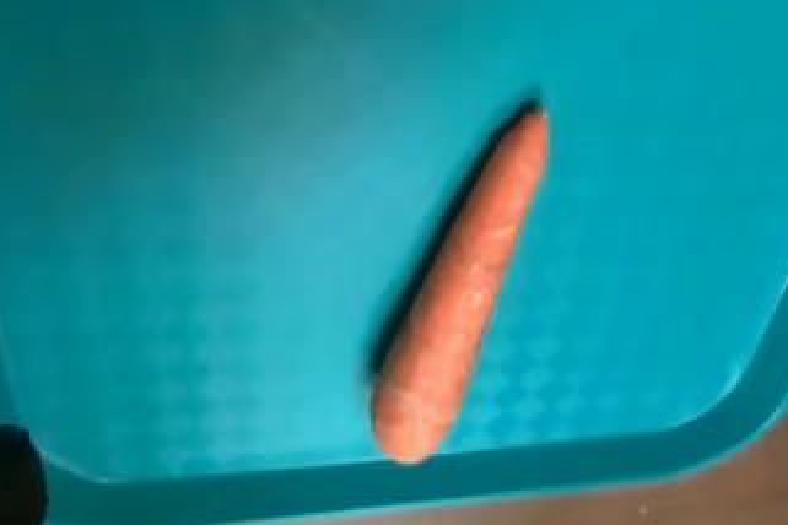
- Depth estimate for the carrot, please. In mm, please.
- 252 mm
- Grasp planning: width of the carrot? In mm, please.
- 21 mm
